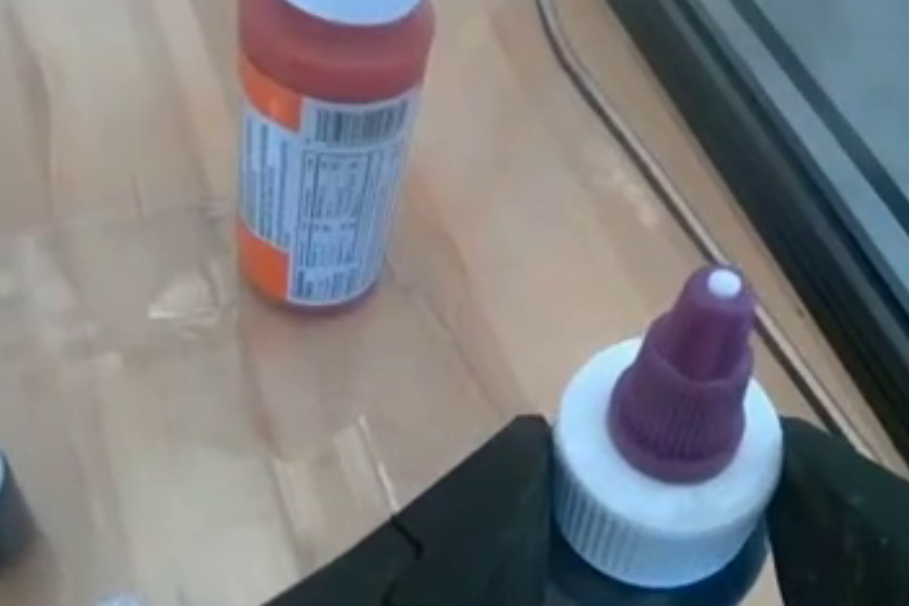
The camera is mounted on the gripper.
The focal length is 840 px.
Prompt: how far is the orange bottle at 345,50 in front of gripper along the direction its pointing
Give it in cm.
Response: About 4.4 centimeters.

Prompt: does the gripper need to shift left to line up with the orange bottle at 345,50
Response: Yes.

